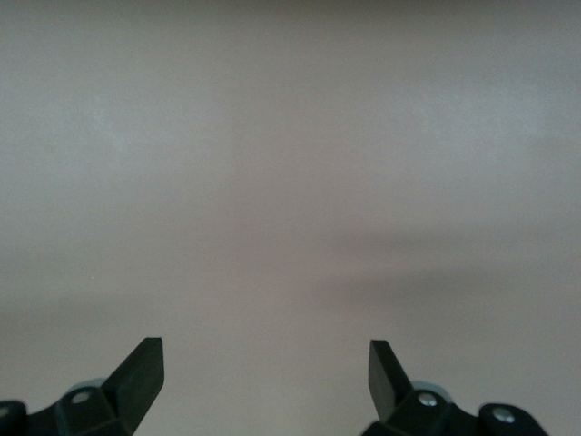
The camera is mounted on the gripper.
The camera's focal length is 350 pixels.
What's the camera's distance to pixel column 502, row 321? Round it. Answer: around 59 cm
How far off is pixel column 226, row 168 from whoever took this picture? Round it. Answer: around 53 cm
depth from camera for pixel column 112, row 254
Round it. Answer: around 54 cm
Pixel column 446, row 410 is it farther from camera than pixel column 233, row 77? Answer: no
